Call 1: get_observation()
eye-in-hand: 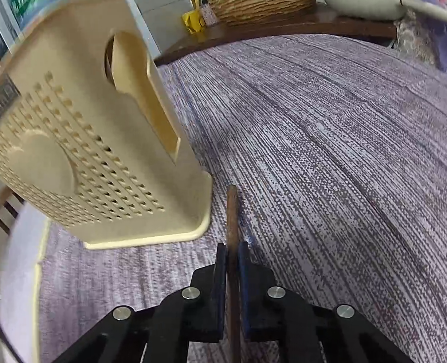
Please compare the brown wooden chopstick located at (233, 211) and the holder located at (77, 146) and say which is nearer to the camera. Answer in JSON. {"estimate": "holder"}
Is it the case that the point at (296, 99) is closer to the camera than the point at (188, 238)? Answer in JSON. {"estimate": false}
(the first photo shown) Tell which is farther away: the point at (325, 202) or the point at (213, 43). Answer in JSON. {"estimate": "point at (213, 43)"}
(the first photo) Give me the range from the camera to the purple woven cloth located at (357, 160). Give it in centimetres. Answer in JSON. {"estimate_cm": 14.9}
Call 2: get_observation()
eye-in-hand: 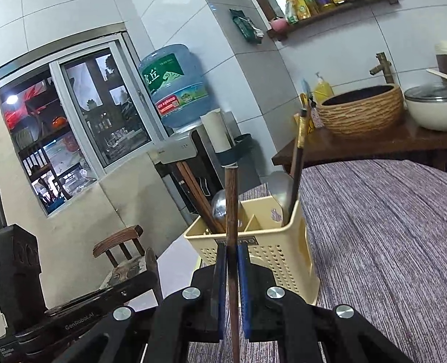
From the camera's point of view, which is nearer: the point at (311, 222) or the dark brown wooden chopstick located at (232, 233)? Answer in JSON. {"estimate": "dark brown wooden chopstick located at (232, 233)"}
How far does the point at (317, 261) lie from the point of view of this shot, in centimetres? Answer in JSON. {"estimate_cm": 33.3}
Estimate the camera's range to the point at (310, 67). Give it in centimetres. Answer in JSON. {"estimate_cm": 104.1}
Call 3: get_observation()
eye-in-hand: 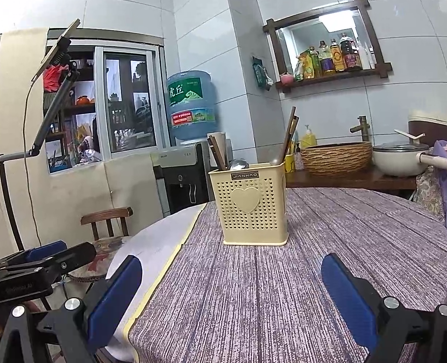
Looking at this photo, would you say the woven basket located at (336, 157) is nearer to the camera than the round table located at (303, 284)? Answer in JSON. {"estimate": false}
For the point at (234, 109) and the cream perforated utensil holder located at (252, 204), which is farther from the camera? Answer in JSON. {"estimate": "point at (234, 109)"}
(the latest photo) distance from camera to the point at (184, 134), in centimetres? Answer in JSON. {"estimate_cm": 120.2}
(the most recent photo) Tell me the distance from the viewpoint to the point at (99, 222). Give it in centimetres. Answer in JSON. {"estimate_cm": 95.7}
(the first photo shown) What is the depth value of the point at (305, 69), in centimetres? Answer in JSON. {"estimate_cm": 26.9}
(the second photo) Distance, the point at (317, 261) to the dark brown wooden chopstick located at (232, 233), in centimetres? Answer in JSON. {"estimate_cm": 28.3}
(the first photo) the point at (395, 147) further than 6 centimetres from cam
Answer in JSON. {"estimate": true}
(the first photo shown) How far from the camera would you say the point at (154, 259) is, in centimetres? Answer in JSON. {"estimate_cm": 15.2}
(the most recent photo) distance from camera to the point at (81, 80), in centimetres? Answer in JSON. {"estimate_cm": 108.0}
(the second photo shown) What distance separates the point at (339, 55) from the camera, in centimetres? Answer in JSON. {"estimate_cm": 89.5}
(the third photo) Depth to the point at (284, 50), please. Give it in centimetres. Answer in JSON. {"estimate_cm": 132.9}
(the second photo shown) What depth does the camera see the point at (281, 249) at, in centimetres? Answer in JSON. {"estimate_cm": 21.8}
